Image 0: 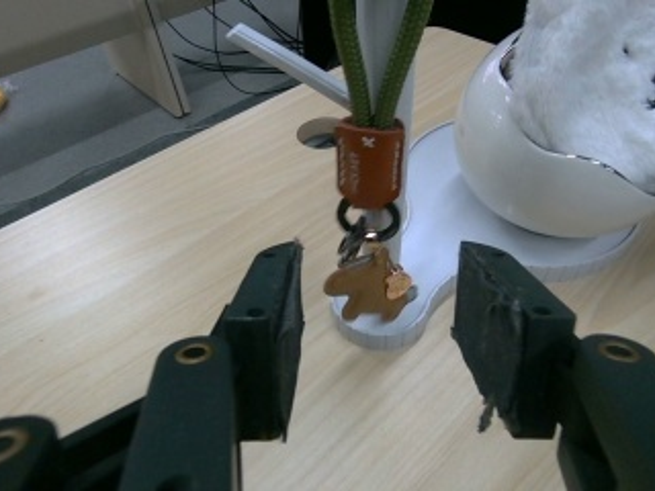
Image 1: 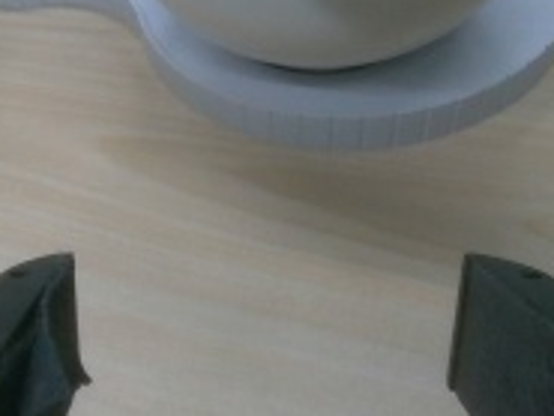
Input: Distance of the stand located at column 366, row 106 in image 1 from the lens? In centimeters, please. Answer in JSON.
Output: {"result_cm": 22.2}
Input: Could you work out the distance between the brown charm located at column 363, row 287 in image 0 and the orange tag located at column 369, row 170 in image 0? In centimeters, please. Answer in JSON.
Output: {"result_cm": 7.3}
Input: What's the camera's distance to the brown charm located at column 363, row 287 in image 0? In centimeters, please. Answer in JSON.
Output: {"result_cm": 22.0}
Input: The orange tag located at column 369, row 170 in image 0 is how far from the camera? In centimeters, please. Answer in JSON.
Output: {"result_cm": 16.6}
